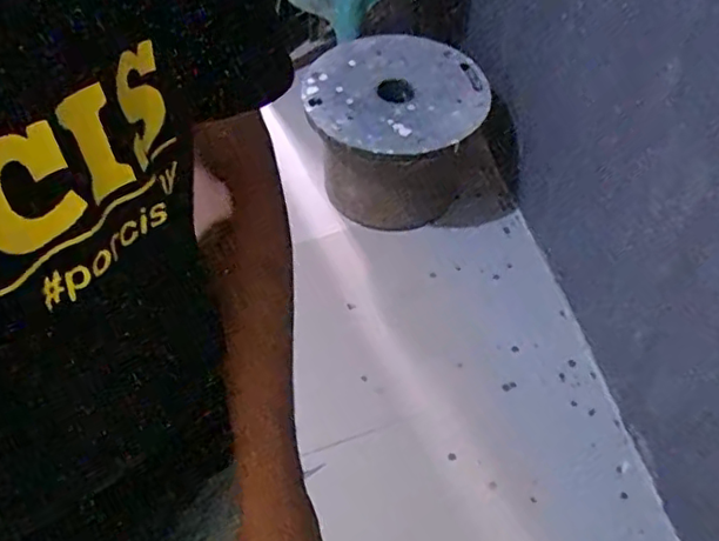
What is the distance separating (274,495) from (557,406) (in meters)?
1.237

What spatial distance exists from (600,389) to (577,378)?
5.9 centimetres

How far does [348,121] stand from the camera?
1661 mm

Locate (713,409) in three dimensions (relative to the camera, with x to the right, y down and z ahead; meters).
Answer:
(0.736, 0.289, 1.390)

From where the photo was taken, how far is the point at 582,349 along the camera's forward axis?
1660 mm

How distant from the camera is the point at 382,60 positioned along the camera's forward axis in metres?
1.784

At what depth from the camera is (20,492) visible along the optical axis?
17.00 inches

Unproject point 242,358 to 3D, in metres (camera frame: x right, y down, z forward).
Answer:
(-0.083, 0.062, 0.473)

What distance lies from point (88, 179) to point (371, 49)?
162.1cm

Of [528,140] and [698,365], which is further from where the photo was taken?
[528,140]

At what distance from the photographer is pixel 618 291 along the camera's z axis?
1.582 m

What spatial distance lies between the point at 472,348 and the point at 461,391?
0.402ft

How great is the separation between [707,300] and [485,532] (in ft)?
2.159

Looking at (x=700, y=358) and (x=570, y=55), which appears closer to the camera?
(x=700, y=358)

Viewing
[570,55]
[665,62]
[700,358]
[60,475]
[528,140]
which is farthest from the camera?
[528,140]

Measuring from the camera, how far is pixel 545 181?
1.759 m

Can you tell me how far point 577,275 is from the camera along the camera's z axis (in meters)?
1.704

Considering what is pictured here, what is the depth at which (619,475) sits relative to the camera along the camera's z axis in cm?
147.2

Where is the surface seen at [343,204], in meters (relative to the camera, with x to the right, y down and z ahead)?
(-0.044, -0.184, 1.853)

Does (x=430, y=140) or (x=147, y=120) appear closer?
(x=147, y=120)

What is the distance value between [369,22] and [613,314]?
100.4 cm

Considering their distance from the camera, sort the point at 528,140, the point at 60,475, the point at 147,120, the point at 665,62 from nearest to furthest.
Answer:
the point at 147,120 < the point at 60,475 < the point at 665,62 < the point at 528,140

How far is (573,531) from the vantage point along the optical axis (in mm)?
1402
